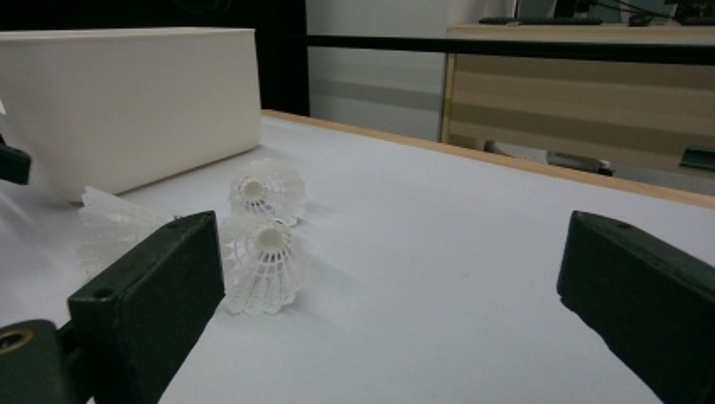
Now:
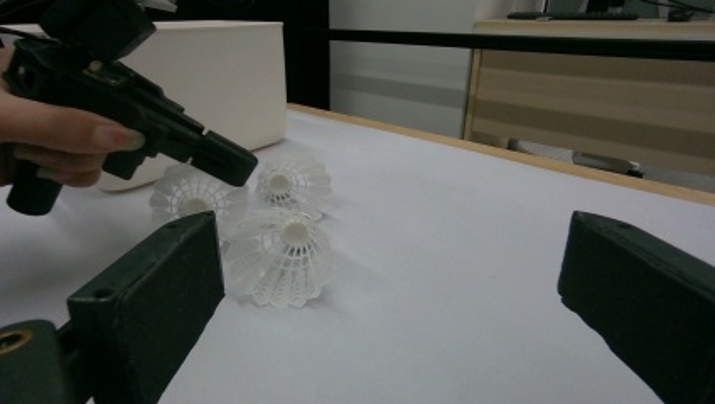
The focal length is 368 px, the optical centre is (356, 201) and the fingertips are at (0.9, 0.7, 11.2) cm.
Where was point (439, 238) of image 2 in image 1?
[416, 240]
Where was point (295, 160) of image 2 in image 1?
[270, 166]
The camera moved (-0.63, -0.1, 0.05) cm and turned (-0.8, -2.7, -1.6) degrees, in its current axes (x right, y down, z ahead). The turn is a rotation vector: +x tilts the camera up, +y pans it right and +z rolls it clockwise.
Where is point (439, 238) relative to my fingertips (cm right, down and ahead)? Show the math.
Match in image 1: (416, 240)
Lens distortion: small
Corrected for the turn = (416, 240) rotated by (0.8, 2.7, 1.6) degrees = (433, 237)
Shift in x = 433 − 439 = -6 px, too small to triangulate
Depth ≈ 29.0 cm
Right of the camera = (x − centre x) × depth / focal length = (439 − 356) × 29.0 / 368 = 6.5 cm
Down from the camera = (y − centre y) × depth / focal length = (238 − 201) × 29.0 / 368 = 2.9 cm
Offset = (right, down, depth) − fingertips = (6.5, 2.9, 29.0) − (0.9, 0.7, 11.2) = (5.6, 2.2, 17.8) cm
Would closing now pinch that exact spot? no
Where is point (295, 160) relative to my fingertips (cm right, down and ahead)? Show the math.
Match in image 1: (270, 166)
Lens distortion: small
Corrected for the turn = (270, 166) rotated by (0.8, 2.7, 1.6) degrees = (289, 159)
Shift in x = 289 − 295 = -6 px, too small to triangulate
Depth ≈ 32.6 cm
Right of the camera = (x − centre x) × depth / focal length = (295 − 356) × 32.6 / 368 = -5.4 cm
Down from the camera = (y − centre y) × depth / focal length = (160 − 201) × 32.6 / 368 = -3.6 cm
Offset = (right, down, depth) − fingertips = (-5.4, -3.6, 32.6) − (0.9, 0.7, 11.2) = (-6.3, -4.3, 21.4) cm
Would closing now pinch that exact spot? no
